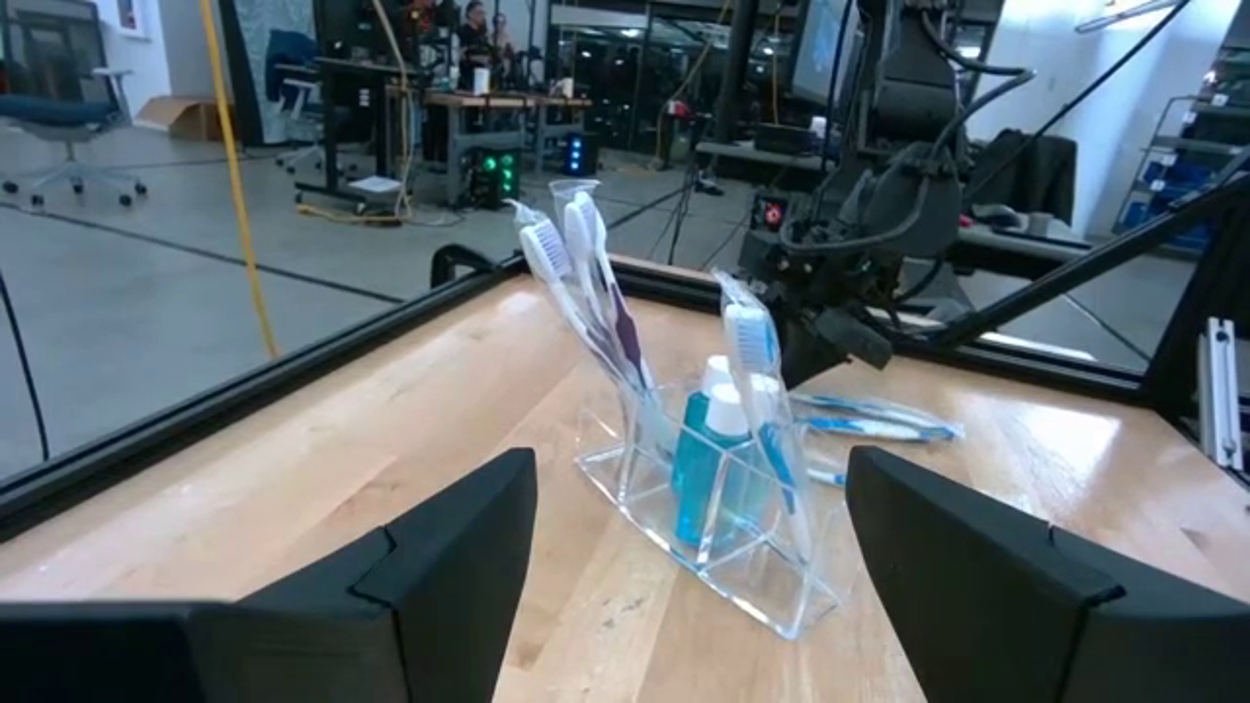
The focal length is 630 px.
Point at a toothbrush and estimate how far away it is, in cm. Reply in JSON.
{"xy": [749, 323], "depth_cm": 27.8}
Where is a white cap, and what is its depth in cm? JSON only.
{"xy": [727, 418], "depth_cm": 33.8}
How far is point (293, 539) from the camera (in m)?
0.326
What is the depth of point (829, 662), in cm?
29.6
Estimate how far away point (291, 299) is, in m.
2.401
